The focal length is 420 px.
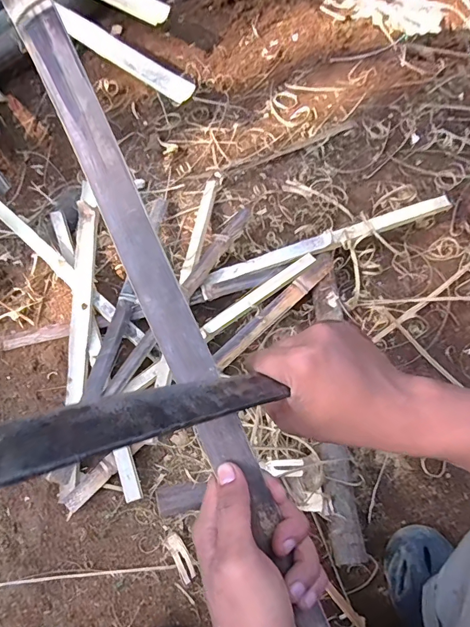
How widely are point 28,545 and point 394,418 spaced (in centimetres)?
64.3

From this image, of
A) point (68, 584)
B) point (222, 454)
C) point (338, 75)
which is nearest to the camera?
point (222, 454)

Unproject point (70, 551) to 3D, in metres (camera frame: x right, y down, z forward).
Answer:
(-0.273, 0.398, 0.605)

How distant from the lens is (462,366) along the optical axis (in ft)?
2.633

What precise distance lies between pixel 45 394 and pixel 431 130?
1006mm

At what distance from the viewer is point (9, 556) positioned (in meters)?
0.592

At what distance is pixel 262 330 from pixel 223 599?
593mm

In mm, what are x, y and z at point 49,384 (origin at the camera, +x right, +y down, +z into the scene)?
(-359, 142, 753)

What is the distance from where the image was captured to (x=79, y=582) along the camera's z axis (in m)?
0.578

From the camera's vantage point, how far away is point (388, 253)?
2.973ft

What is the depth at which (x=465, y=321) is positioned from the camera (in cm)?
83.5

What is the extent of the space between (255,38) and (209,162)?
0.398 meters

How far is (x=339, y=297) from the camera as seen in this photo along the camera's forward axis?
804 mm

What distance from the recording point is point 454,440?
272mm

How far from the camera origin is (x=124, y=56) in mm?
1029

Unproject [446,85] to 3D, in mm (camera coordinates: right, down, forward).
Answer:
(498, -523, 1194)

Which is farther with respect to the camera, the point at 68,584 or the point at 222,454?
the point at 68,584

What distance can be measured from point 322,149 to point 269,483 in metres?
0.935

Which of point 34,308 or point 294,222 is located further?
point 294,222

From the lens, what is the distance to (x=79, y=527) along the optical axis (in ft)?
2.056

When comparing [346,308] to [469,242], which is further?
[469,242]

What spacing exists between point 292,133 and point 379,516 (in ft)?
2.749

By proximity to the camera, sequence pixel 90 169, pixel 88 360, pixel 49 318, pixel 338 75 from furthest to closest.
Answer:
1. pixel 338 75
2. pixel 49 318
3. pixel 88 360
4. pixel 90 169
